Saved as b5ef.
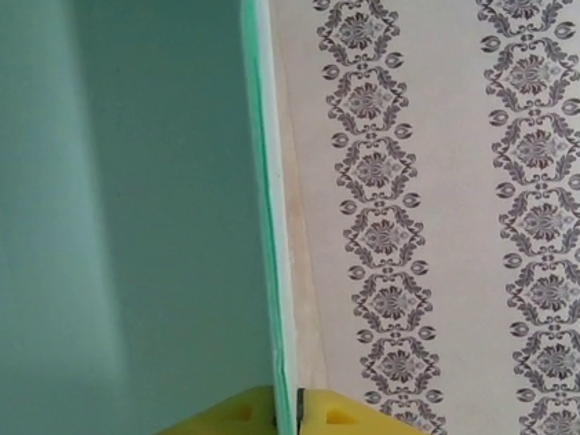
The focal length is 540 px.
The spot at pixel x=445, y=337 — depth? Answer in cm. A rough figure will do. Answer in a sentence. From the lens, the spot at pixel x=445, y=337 is about 48 cm away.
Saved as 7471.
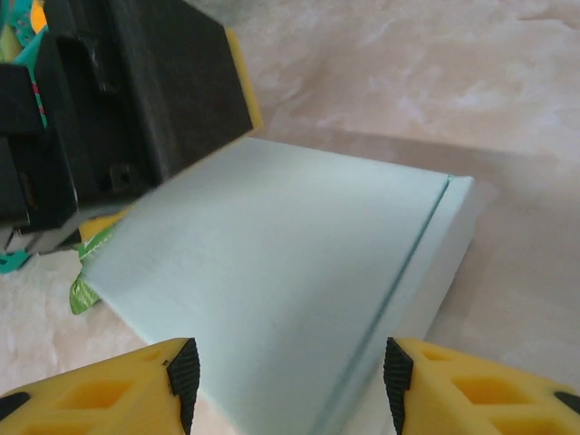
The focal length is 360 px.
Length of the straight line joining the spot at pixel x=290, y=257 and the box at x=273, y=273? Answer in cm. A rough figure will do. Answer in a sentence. The distance separating the spot at pixel x=290, y=257 and the box at x=273, y=273 is roughly 1 cm.
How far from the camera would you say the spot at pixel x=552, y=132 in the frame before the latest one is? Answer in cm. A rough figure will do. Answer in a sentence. In camera coordinates, the spot at pixel x=552, y=132 in the frame before the latest one has a depth of 43 cm.
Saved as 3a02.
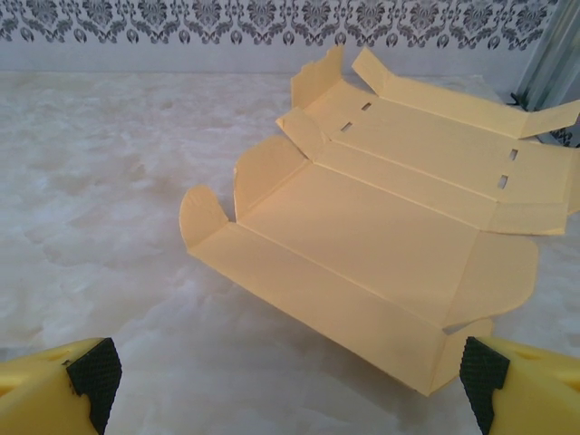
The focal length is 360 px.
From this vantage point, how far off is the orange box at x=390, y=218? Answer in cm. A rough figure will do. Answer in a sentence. The distance from the camera to the orange box at x=390, y=218 is 26 cm.
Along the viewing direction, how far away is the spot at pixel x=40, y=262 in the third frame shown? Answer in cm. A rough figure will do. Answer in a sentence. The spot at pixel x=40, y=262 in the third frame shown lies at roughly 23 cm from the camera.
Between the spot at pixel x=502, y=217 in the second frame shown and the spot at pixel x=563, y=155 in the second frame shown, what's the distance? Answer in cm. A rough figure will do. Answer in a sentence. The segment joining the spot at pixel x=502, y=217 in the second frame shown and the spot at pixel x=563, y=155 in the second frame shown has a length of 3 cm.
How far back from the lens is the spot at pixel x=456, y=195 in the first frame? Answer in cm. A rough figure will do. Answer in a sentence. Relative to the camera, the spot at pixel x=456, y=195 in the first frame sits at a depth of 46 cm.
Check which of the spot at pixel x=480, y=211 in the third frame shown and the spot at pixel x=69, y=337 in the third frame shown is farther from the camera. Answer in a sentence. From the camera's viewpoint, the farther of the spot at pixel x=480, y=211 in the third frame shown and the spot at pixel x=69, y=337 in the third frame shown is the spot at pixel x=480, y=211 in the third frame shown.
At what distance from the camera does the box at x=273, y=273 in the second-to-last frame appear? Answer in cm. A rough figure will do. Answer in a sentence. The box at x=273, y=273 in the second-to-last frame appears at a camera distance of 13 cm.
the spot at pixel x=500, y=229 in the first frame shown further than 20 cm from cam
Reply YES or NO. YES
